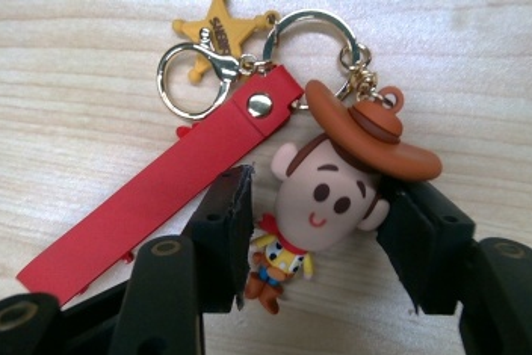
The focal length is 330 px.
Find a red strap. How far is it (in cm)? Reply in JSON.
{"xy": [154, 194], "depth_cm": 10.3}
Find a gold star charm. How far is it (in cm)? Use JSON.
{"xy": [230, 29], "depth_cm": 10.0}
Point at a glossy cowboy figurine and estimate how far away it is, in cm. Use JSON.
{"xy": [328, 201], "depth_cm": 7.8}
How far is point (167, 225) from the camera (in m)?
0.104
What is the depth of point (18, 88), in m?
0.109
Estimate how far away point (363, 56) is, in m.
0.102
